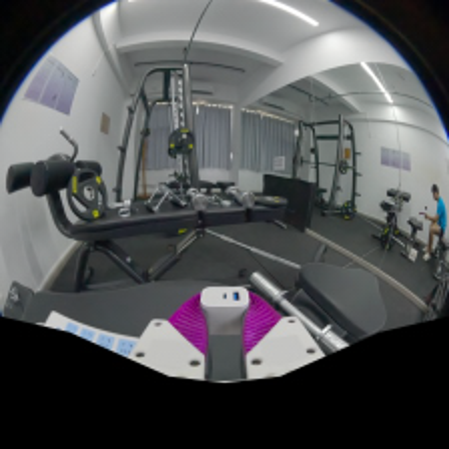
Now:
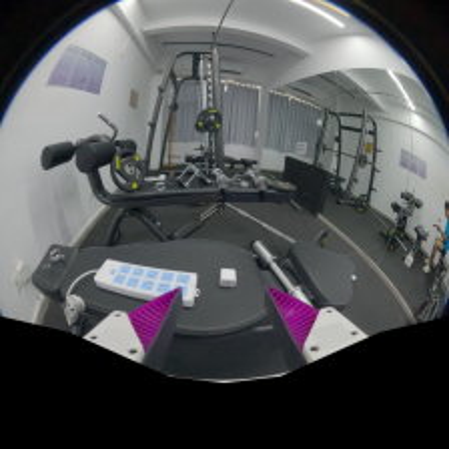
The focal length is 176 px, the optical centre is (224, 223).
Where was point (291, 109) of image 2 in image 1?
[264, 126]
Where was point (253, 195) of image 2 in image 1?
[238, 215]
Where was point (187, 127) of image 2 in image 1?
[160, 153]
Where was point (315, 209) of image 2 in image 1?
[303, 224]
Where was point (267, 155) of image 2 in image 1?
[243, 176]
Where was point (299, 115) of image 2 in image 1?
[273, 131]
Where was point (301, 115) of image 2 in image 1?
[275, 131]
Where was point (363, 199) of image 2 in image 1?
[348, 206]
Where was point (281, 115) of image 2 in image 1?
[255, 133]
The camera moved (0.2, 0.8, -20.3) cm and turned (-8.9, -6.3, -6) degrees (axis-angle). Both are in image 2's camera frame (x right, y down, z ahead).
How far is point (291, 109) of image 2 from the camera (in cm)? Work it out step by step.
Match in image 1: (264, 126)
Lens distortion: too large to triangulate
Estimated depth ≈ 395.7 cm
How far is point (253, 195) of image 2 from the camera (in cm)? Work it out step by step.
Match in image 1: (238, 215)
Lens distortion: small
With the camera's turn undone = (238, 215) rotated by (8.9, 6.3, 6) degrees = (260, 189)
Shift in x = 260 - 253 = 7 px, too small to triangulate
Estimated depth ≈ 104.0 cm
